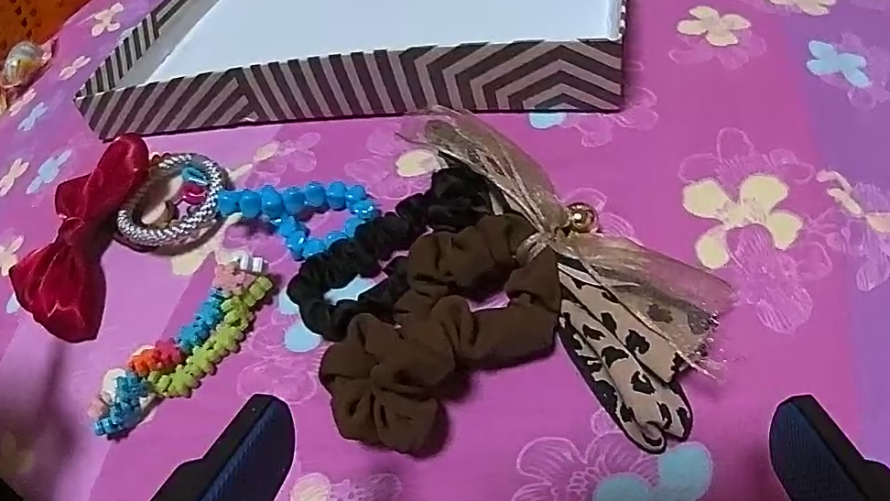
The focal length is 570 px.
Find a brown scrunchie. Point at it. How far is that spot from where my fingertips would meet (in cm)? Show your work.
Where the fingertips would meet: pixel (528, 396), depth ≈ 12.9 cm
Brown scrunchie: pixel (384, 376), depth ≈ 15.4 cm
Forward = object depth - fingertip depth = 15.4 - 12.9 = 2.5 cm
Right of the fingertips ≈ -4.1 cm
Down from the fingertips ≈ 0.2 cm
Distance = √(forward² + right² + down²) = √(2.5² + (-4.1)² + 0.2²) = 4.8 cm
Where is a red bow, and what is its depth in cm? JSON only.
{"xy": [59, 282], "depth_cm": 19.7}
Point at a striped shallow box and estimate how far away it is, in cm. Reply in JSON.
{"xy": [516, 75], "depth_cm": 22.6}
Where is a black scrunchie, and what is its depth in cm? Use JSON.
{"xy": [455, 199], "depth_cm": 19.7}
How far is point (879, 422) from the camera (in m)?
0.140
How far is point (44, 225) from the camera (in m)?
0.249
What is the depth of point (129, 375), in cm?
16.0
